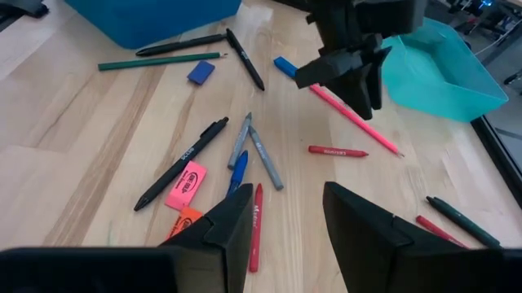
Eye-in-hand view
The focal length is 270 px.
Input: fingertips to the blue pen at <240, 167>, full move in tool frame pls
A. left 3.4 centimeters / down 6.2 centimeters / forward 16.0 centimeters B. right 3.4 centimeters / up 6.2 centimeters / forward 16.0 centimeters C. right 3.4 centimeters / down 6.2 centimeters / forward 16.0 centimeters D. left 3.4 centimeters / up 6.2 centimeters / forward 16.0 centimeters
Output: A.
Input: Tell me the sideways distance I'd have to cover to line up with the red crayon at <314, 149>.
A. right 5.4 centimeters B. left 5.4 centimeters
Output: A.
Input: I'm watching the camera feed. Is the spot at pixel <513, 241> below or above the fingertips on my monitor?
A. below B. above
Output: A.
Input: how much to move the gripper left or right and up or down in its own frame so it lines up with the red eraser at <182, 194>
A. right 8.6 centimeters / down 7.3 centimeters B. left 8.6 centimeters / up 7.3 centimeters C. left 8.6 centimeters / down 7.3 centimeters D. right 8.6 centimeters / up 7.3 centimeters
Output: C.
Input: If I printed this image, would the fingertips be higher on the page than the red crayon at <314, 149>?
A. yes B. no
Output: B.
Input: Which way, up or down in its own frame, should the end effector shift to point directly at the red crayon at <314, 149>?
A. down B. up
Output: A.
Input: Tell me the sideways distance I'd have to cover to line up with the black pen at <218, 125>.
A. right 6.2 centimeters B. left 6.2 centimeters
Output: B.
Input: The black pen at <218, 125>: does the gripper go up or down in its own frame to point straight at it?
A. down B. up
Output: A.
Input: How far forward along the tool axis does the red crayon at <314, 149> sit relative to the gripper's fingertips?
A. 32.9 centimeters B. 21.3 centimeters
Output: B.
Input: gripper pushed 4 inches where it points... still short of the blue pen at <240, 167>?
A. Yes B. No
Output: A.
